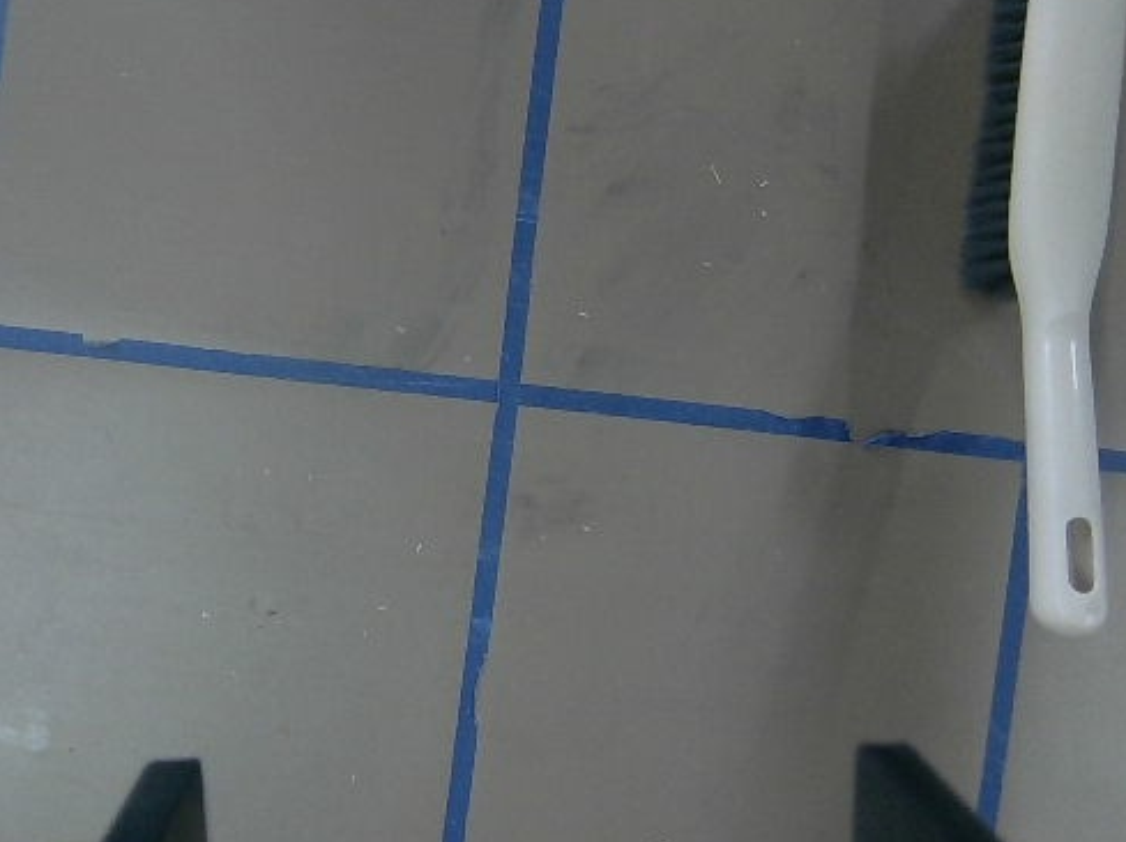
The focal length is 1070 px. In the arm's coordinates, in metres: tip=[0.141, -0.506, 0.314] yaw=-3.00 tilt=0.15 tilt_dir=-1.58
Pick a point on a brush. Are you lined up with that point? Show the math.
Brush: at (1060, 21)
Where the gripper would land: (462, 554)
Error right in the picture ≈ 0.239 m
Error up in the picture ≈ 0.210 m
Picture right, in the arm's axes = (cos(yaw), sin(yaw)) = (cos(-3.00), sin(-3.00)) = (-0.990, -0.141)
Picture up, in the arm's axes = (-sin(yaw), cos(yaw)) = (0.141, -0.990)
Move = error right × picture right + error up × picture up = 0.239 × (-0.990, -0.141) + 0.210 × (0.141, -0.990) = (-0.207, -0.242) m
Goal = tip + move = (0.141, -0.506) + (-0.207, -0.242) = (-0.066, -0.748) m
Distance to move = √((-0.207)² + (-0.242)²) = 0.318 m
Lined up (within 0.02 m)? 0.318 ≥ 0.02, so no
